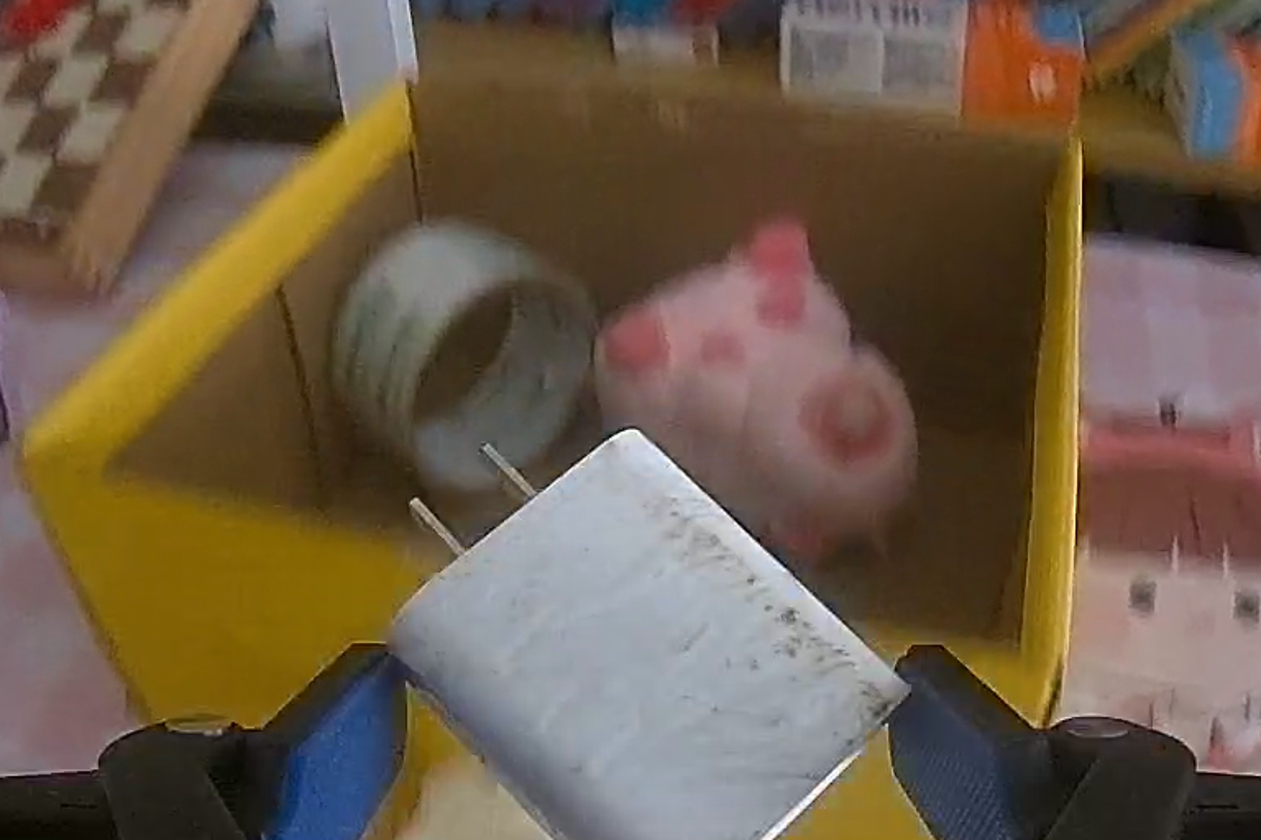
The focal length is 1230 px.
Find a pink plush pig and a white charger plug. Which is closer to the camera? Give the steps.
Pink plush pig: pixel (761, 386), depth ≈ 36.7 cm
White charger plug: pixel (649, 681), depth ≈ 13.1 cm
Compare the depths: 13.1 < 36.7
Closer to the camera: white charger plug
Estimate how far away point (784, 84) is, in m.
0.58
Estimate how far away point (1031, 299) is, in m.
0.39
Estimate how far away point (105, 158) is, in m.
0.52
